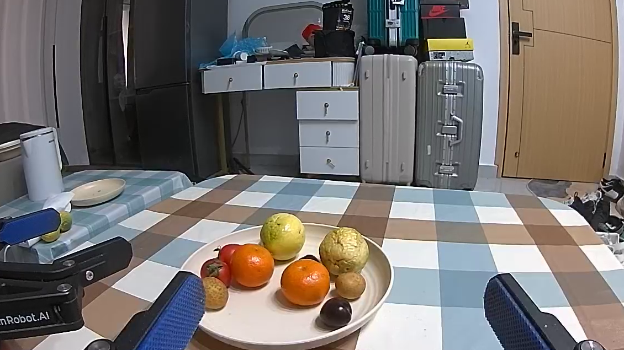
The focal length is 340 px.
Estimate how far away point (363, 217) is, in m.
0.466
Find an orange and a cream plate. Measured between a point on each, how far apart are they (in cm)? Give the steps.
Orange: pixel (306, 278), depth: about 26.7 cm
Cream plate: pixel (257, 318), depth: about 25.9 cm
Difference in the image plane: about 5.4 cm
Depth difference = 26.7 - 25.9 = 0.8 cm
Straight-line distance = sqrt(difference in the image plane^2 + depth difference^2) = sqrt(5.4^2 + 0.8^2) = 5.5 cm
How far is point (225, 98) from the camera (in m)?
2.136
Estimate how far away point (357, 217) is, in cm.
46.6
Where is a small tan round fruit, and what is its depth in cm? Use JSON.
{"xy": [349, 283], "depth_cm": 27.6}
